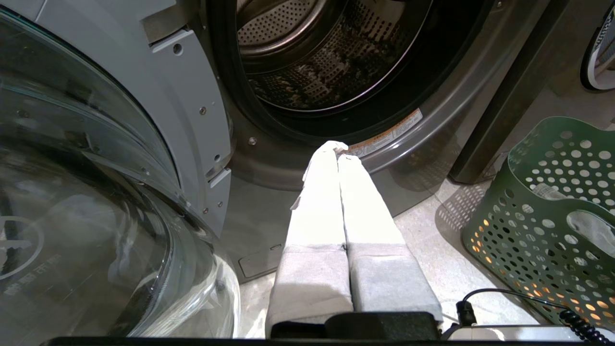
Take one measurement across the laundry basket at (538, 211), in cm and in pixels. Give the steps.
Physical size ≈ 38.8 cm
Edges: (538, 124), (538, 297)
Size in the image = 297 - 124 = 173 px
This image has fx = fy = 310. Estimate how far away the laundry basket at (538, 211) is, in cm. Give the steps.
Depth = focal length × physical size / size in the image = 310 × 38.8 / 173 = 69.5 cm
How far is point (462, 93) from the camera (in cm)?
61.3
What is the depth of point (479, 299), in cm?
75.7
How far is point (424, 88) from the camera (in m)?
0.598
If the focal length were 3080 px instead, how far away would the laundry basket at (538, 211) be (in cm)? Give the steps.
Depth = focal length × physical size / size in the image = 3080 × 38.8 / 173 = 690.8 cm
